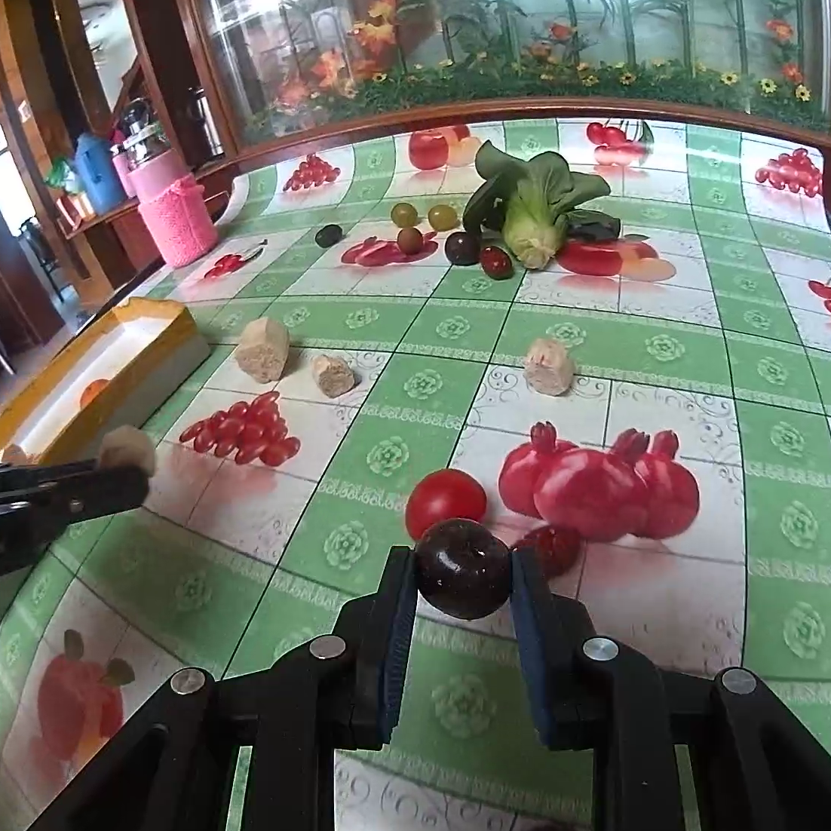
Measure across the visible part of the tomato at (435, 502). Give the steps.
True size ≈ 3.1 cm
Opposite edges: (405, 512), (482, 488)
Apparent size = √((482 - 405)² + (512 - 488)²) = 81 px
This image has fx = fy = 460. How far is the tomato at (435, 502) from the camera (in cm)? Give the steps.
Distance from the camera = focal length · true size / apparent size = 460 · 3.1 / 81 = 17.6 cm
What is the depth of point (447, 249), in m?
0.329
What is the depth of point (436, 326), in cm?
28.1
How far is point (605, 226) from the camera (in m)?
0.306
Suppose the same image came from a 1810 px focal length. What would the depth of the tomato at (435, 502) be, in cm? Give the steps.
Distance from the camera = focal length · true size / apparent size = 1810 · 3.1 / 81 = 69.3 cm
